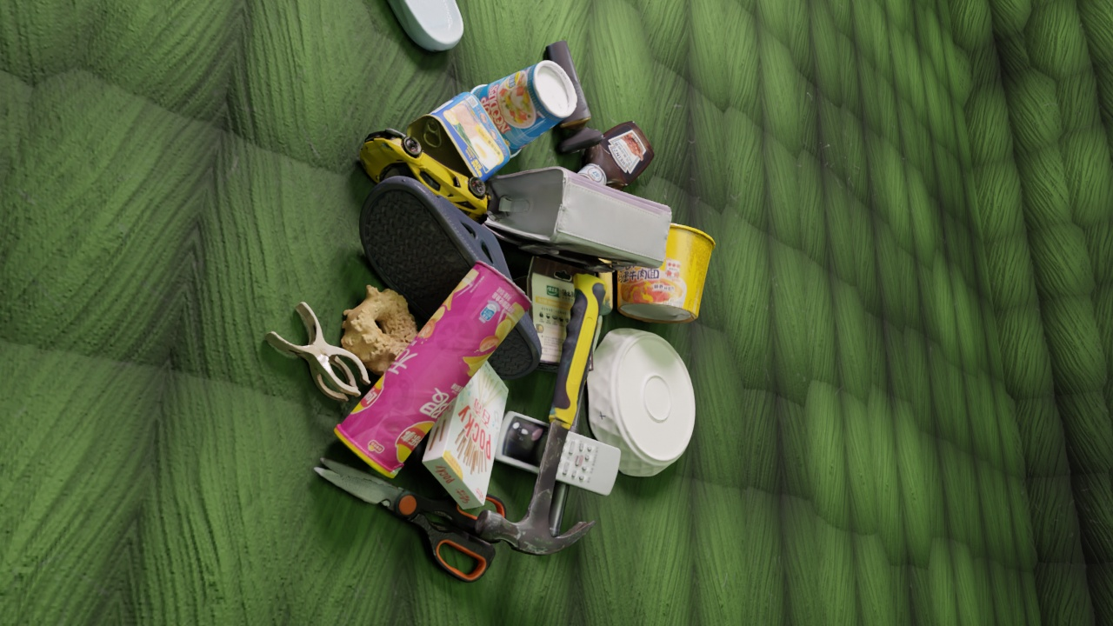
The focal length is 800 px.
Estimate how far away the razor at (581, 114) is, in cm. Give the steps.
Edge pixels: (546, 46), (586, 149)
Real size across the line of sight ~ 15.2 cm
Size in the image = sqrt((586 - 546)**2 + (149 - 46)**2) = 110 px
Distance from the camera = focal length * real size / size in the image = 800 * 15.2 / 110 = 110.5 cm
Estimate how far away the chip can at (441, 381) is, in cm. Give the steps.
Edge pixels: (511, 280), (360, 458)
Real size across the line of sight ~ 22.1 cm
Size in the image = sqrt((511 - 360)**2 + (458 - 280)**2) = 233 px
Distance from the camera = focal length * real size / size in the image = 800 * 22.1 / 233 = 75.9 cm
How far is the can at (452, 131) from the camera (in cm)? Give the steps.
Edge pixels: (436, 108), (485, 181)
Real size across the line of sight ~ 10.1 cm
Size in the image = sqrt((485 - 436)**2 + (181 - 108)**2) = 88 px
Distance from the camera = focal length * real size / size in the image = 800 * 10.1 / 88 = 91.8 cm
